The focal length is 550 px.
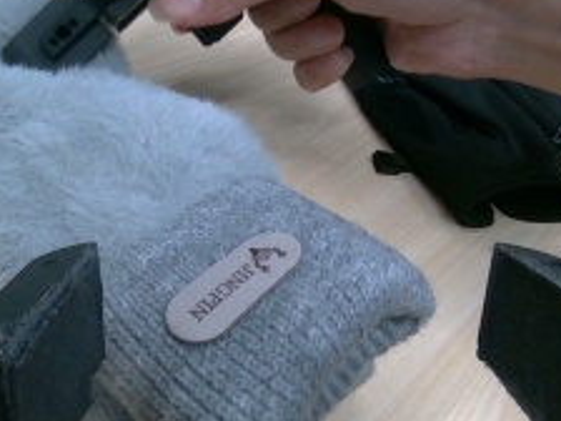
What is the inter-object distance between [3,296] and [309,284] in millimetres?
70

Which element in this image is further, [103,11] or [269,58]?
[269,58]

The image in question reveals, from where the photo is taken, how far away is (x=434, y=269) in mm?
240

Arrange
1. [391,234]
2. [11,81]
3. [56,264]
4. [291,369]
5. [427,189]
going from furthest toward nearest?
[427,189] → [391,234] → [11,81] → [291,369] → [56,264]

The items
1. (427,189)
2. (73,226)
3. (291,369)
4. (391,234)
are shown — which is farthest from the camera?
(427,189)

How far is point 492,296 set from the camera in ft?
0.324

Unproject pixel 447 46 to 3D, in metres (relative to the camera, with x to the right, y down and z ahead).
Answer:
(0.063, -0.062, 0.214)

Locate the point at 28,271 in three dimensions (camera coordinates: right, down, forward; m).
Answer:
(-0.039, 0.009, 0.081)

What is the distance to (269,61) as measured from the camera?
0.323m

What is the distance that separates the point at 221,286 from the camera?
12.7 cm

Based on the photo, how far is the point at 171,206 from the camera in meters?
0.151

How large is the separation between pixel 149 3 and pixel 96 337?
0.496 feet

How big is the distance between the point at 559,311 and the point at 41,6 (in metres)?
0.205

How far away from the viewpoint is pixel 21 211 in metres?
0.158

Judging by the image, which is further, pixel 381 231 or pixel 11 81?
pixel 381 231

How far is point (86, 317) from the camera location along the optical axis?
0.084 metres

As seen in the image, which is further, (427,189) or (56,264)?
(427,189)

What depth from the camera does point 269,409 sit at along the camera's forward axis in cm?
11.2

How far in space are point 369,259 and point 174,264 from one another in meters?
0.047

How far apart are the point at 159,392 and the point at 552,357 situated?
77 mm

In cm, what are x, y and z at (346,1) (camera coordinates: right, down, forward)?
(2.4, -7.6, 20.6)

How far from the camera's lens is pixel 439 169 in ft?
0.889

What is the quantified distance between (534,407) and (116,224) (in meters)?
0.110
